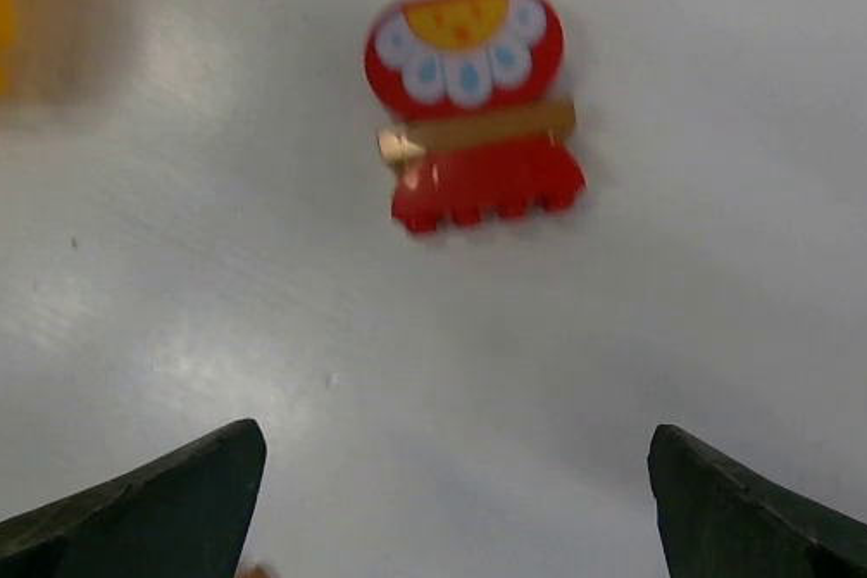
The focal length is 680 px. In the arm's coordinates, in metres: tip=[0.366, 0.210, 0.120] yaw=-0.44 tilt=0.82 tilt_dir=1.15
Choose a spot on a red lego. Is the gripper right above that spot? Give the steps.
Red lego: at (473, 107)
Going straight down, the gripper lands at: (471, 386)
Offset right in the image ≈ 0.002 m
Offset up in the image ≈ 0.092 m
Image right, in the arm's axes = (cos(yaw), sin(yaw)) = (cos(-0.44), sin(-0.44)) = (0.905, -0.426)
Image up, in the arm's axes = (-sin(yaw), cos(yaw)) = (0.426, 0.905)
Move = offset right × image right + offset up × image up = 0.002 × (0.905, -0.426) + 0.092 × (0.426, 0.905) = (0.041, 0.082) m
New position = tip + move = (0.366, 0.210) + (0.041, 0.082) = (0.407, 0.292) m
Length of the move = √(0.041² + 0.082²) = 0.092 m
Lined up (within 0.02 m)? 0.092 ≥ 0.02, so no
